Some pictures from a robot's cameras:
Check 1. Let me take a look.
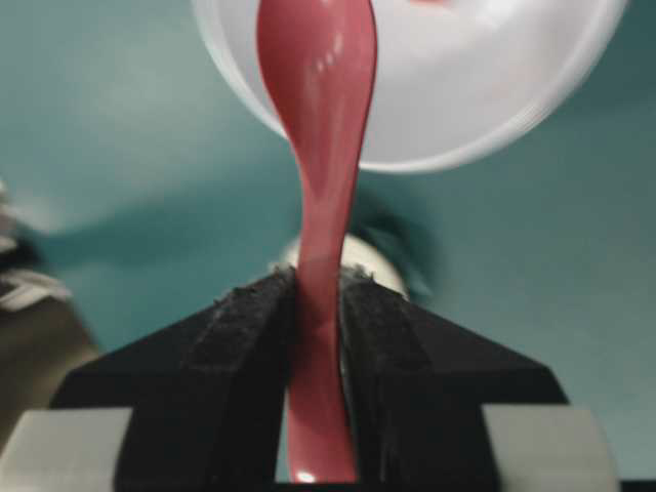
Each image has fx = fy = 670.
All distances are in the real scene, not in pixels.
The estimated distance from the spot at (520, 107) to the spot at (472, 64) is 4.4 cm.
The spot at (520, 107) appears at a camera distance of 21.4 cm.
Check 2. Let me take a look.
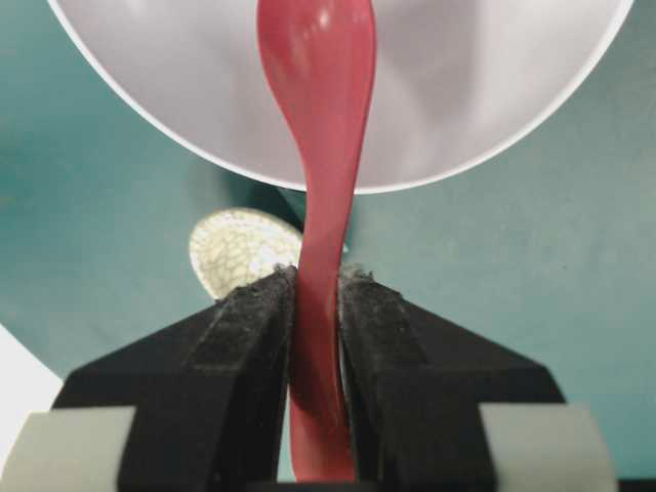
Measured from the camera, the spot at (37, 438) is 7.5 cm away.
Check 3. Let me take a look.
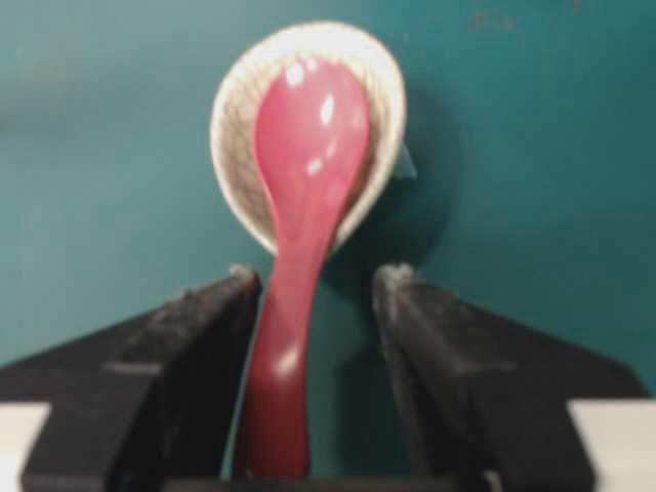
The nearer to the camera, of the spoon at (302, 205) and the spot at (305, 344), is the spot at (305, 344).
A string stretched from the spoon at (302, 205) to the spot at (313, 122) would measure 3.2 cm.
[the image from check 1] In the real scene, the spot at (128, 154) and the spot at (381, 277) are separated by 17.3 cm, point to point.
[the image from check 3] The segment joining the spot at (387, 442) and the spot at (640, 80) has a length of 14.6 cm.
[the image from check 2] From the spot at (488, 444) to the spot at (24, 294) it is 37.2 cm.
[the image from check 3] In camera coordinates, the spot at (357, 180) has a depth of 19.9 cm.
